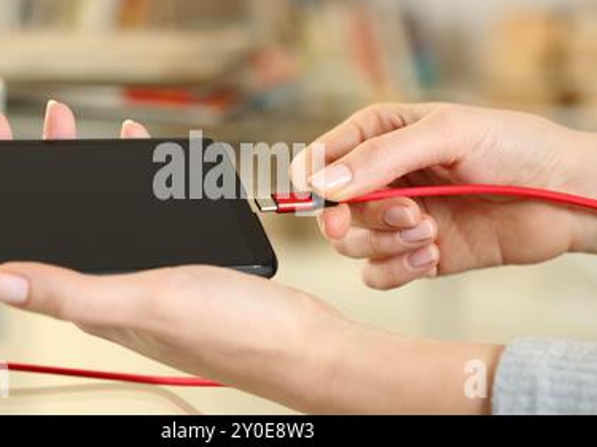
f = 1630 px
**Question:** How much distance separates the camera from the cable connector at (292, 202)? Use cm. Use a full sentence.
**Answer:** Measured from the camera, the cable connector at (292, 202) is 58.5 centimeters away.

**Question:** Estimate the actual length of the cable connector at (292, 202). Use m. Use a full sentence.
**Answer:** The longest side of the cable connector at (292, 202) is approximately 0.028 meters.

